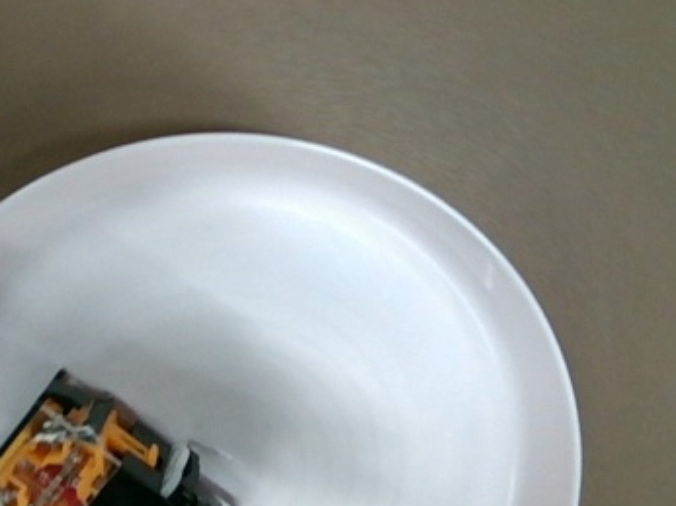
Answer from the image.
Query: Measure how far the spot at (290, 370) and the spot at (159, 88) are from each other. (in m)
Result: 0.080 m
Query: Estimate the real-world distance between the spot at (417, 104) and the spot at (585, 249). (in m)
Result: 0.061 m
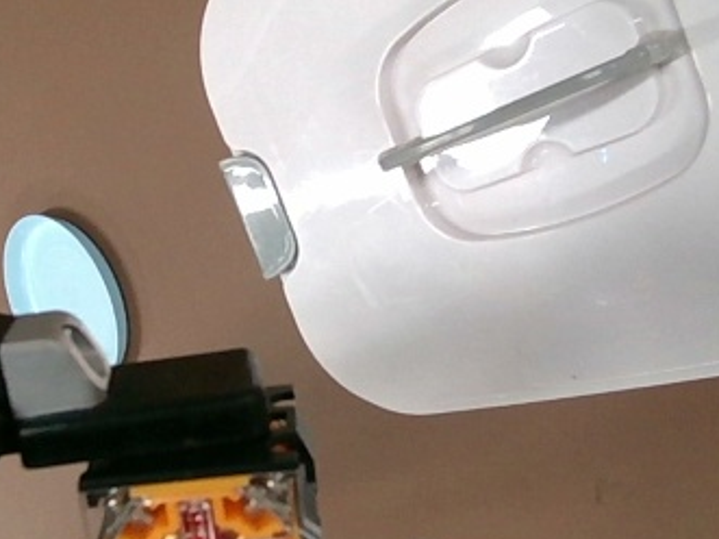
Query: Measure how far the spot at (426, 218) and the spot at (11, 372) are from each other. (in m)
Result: 0.250 m
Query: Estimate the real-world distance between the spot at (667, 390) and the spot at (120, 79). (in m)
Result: 0.487 m
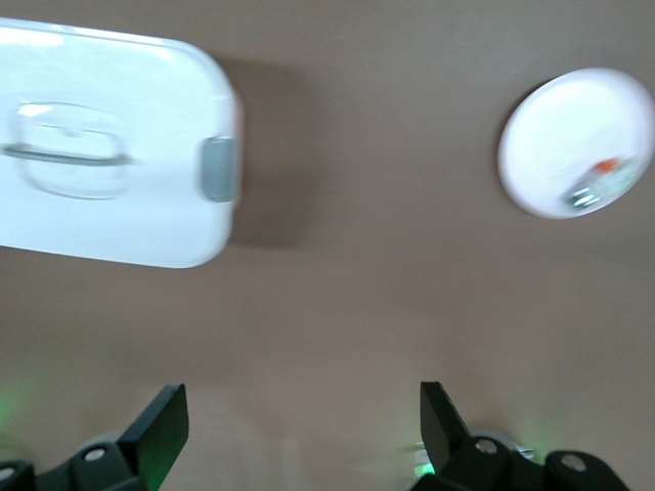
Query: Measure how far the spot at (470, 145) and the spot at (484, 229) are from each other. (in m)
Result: 0.122 m
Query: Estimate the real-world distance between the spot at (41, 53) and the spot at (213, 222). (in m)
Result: 0.235 m
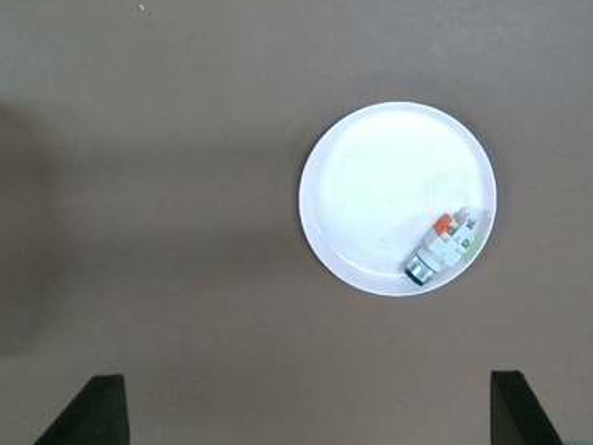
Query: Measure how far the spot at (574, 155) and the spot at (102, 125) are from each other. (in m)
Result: 0.450 m
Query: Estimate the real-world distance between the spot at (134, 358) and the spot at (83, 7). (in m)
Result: 0.345 m
